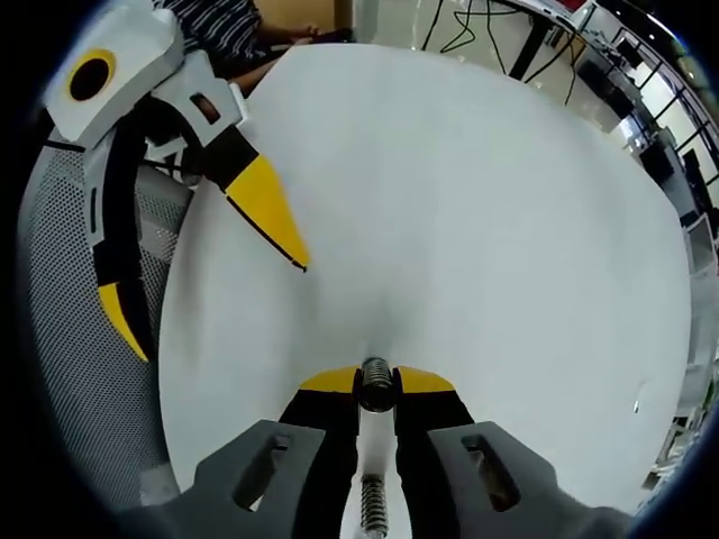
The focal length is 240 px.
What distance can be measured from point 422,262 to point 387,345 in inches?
2.30

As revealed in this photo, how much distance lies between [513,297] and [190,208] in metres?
0.274

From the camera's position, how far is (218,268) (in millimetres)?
150

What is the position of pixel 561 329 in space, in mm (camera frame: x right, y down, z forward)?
(158, 52, 143)

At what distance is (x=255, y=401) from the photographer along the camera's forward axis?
0.128 metres

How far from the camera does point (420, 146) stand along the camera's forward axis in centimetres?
17.9

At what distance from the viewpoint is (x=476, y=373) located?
136 millimetres

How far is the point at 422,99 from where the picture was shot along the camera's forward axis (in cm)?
19.6

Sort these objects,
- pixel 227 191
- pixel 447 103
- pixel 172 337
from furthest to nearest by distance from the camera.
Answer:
pixel 447 103
pixel 172 337
pixel 227 191

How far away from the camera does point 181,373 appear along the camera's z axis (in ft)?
0.421

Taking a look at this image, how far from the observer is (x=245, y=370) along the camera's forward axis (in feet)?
0.437

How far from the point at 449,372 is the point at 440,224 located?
10.1 cm

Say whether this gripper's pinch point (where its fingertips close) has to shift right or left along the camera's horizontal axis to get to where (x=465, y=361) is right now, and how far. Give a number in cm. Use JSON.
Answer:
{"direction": "right", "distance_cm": 6.0}

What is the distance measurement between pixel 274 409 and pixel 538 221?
251mm

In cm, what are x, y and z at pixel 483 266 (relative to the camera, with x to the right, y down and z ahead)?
(8.1, 0.1, 15.4)

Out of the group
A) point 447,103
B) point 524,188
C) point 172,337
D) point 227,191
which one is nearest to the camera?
point 227,191

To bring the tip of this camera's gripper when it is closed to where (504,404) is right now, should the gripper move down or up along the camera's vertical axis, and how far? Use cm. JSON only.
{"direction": "down", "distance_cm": 3.9}

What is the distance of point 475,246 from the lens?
0.518ft

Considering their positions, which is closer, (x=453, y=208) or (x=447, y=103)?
(x=453, y=208)

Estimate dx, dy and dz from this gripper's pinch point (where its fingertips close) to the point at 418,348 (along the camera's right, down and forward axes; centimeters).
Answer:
(2.7, -1.0, 1.5)

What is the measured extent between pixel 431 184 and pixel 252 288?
0.150m

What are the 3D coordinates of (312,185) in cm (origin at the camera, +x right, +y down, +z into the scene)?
(-4.1, -6.0, 16.7)

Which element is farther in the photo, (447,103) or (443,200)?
(447,103)

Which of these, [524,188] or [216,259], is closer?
[216,259]

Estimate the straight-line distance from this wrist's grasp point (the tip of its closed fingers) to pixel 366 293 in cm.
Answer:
5.0

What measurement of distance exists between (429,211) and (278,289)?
117mm

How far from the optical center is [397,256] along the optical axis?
0.508 ft
